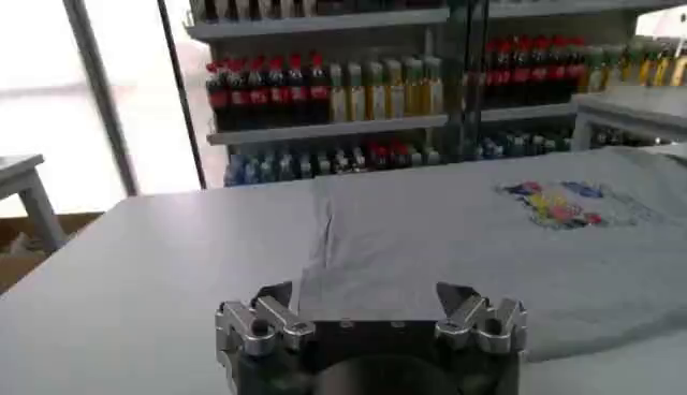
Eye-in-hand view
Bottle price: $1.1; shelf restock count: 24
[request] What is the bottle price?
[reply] The bottle price is $1.1.
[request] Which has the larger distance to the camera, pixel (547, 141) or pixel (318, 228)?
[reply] pixel (547, 141)
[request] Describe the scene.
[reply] A two-fingered gripper faces a pale table with a light grey printed shirt spread on it. Behind the table, shelves hold rows of bottles, including dark ones with red caps and labels and yellowish ones. Bright light comes in from the left.
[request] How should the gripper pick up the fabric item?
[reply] Pinch a fold or edge of the cloth gently and lift slowly so it doesn't snag or drag.
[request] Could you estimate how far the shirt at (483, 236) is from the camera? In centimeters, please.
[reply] approximately 38.8cm
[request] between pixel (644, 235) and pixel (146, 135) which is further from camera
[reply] pixel (146, 135)
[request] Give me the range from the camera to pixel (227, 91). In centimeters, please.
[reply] approximately 125.5cm
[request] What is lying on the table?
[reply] A light grey T-shirt with a colorful print is lying on the table.
